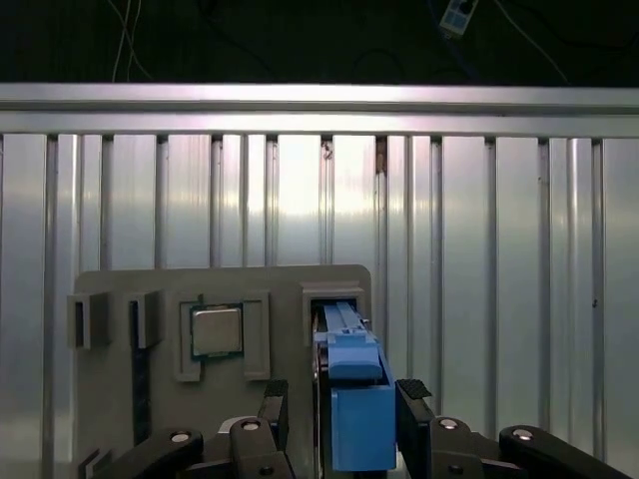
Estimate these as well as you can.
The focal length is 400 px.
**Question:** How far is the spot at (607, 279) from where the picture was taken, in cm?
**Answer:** about 29.0 centimeters

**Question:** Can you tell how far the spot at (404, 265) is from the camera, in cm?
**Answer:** about 29.0 centimeters

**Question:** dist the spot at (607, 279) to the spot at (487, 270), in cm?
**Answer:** about 9.0 centimeters

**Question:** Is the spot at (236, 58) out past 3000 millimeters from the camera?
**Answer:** no

